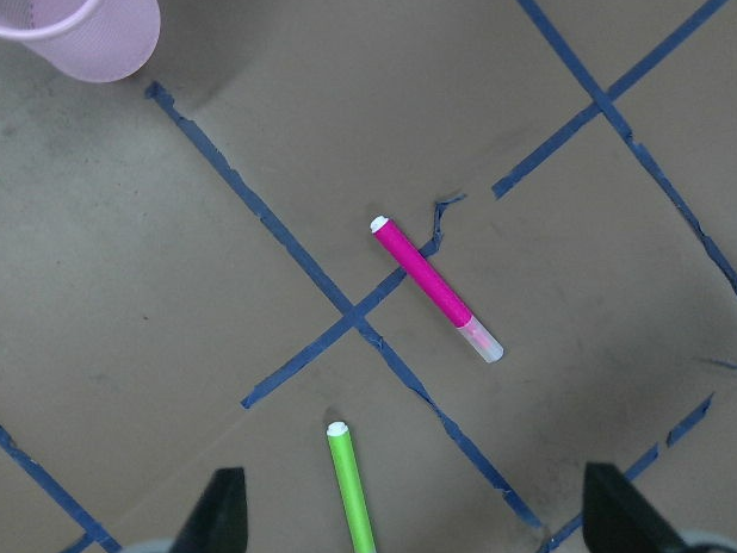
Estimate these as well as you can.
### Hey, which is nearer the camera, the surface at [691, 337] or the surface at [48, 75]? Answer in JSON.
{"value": "surface at [48, 75]"}

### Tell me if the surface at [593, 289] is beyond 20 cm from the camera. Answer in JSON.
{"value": true}

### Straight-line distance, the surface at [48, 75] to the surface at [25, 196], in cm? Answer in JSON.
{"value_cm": 8.1}

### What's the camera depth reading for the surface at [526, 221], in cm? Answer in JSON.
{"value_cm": 40.3}

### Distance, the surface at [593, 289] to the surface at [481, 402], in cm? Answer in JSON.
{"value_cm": 12.0}

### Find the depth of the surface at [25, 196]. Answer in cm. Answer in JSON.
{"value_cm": 37.0}

